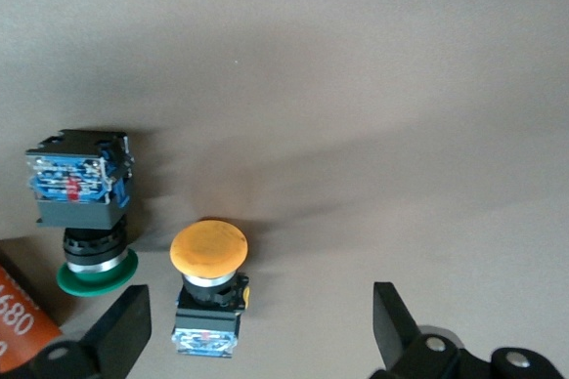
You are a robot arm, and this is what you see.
Is the orange cylinder to the right or left of the gripper in the image?
left
Should the gripper go down or up in the frame to widen its gap from the orange cylinder?
up
With respect to the image's vertical axis, is the orange cylinder displaced down or up from the yellow cap located at (209, 249)?
down
For avoiding the yellow cap located at (209, 249), which lateral direction is correct for the gripper?
right
